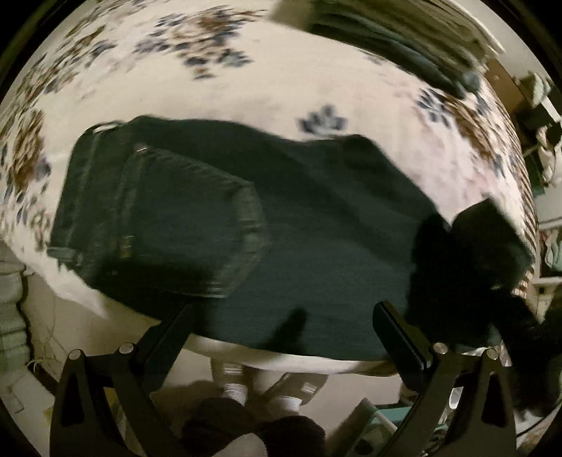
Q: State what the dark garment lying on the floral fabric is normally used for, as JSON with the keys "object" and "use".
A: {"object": "trousers", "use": "worn to cover the legs"}
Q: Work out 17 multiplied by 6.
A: 102
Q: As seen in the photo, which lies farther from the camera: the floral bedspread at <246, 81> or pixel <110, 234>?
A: The floral bedspread at <246, 81>
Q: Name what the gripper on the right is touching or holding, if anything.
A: the dark trousers
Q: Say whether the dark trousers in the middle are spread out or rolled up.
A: mostly spread out
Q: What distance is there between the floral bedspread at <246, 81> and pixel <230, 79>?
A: 1.6 centimeters
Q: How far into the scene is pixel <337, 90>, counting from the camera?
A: 19.0 centimeters
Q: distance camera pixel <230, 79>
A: 17.7 centimeters
